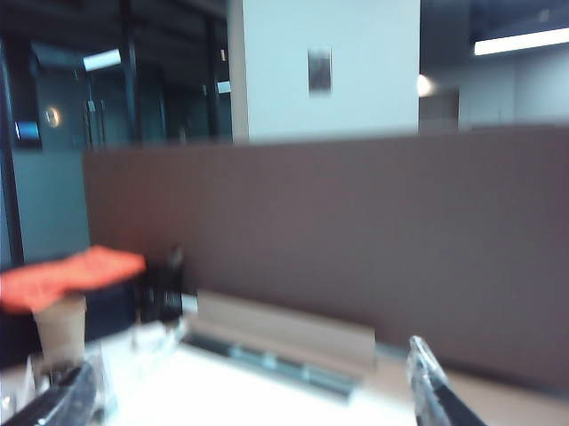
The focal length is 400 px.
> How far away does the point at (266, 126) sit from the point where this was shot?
6.7 feet
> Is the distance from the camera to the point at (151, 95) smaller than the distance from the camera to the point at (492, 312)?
no
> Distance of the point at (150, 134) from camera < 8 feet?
no
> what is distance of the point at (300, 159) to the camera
2.2 feet
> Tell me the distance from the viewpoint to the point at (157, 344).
2.3 feet
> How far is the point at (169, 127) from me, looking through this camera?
11.0 feet
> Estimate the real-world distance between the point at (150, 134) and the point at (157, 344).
9.6 feet
